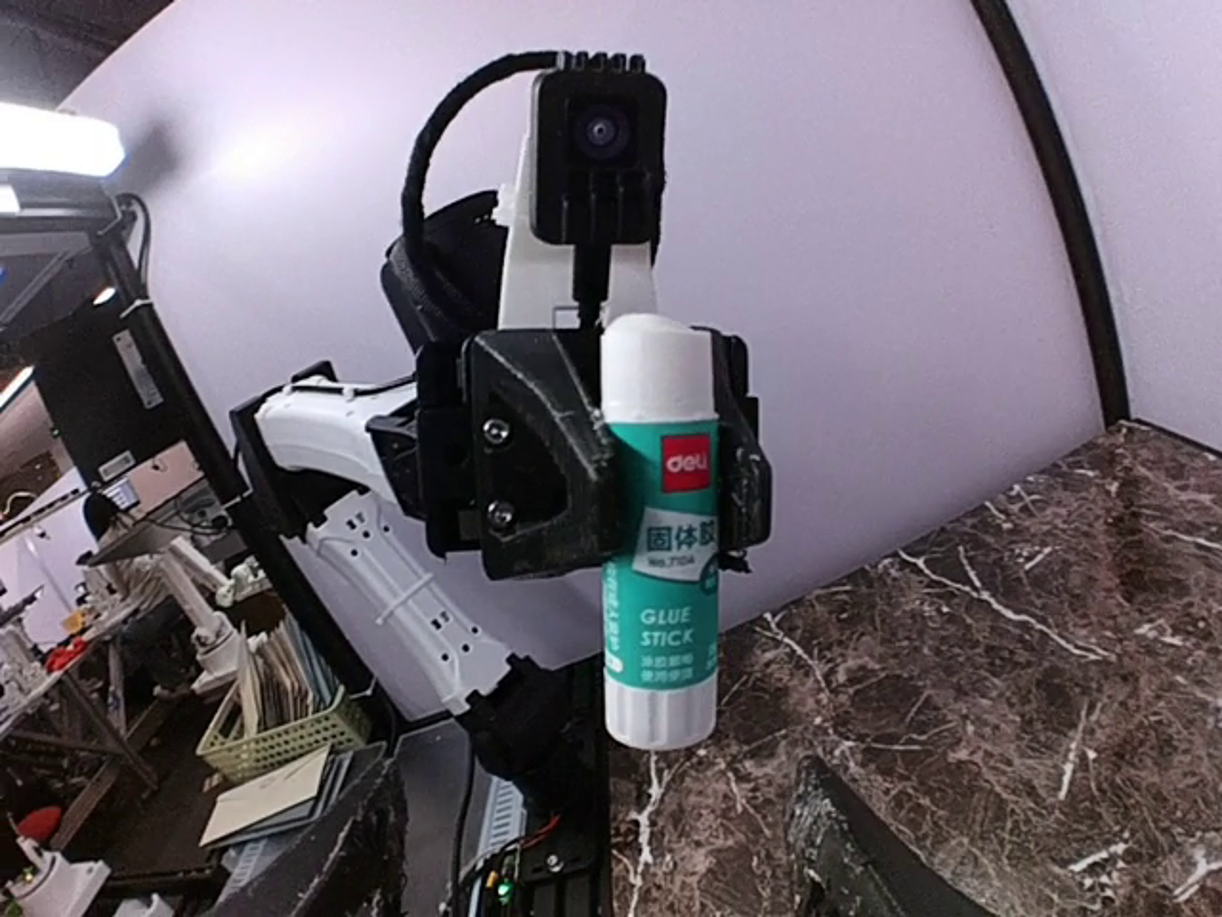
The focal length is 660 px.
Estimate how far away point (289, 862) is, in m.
0.06
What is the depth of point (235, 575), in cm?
112.6
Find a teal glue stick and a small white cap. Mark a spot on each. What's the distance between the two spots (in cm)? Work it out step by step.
Teal glue stick: at (659, 587), depth ≈ 11.7 cm
Small white cap: at (655, 358), depth ≈ 11.5 cm
Difference in the image plane ≈ 4.1 cm
Depth difference = 11.7 − 11.5 = 0.2 cm
Distance = √(difference in the image plane² + depth difference²) = √(4.1² + 0.2²) = 4.1 cm
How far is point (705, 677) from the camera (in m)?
0.12
